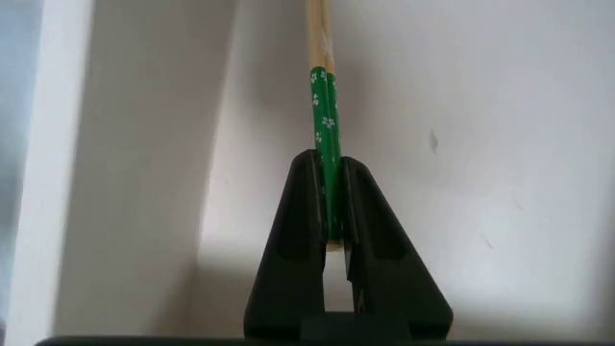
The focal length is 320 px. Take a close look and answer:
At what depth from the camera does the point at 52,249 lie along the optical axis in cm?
16.3

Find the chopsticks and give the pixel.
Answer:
(323, 86)
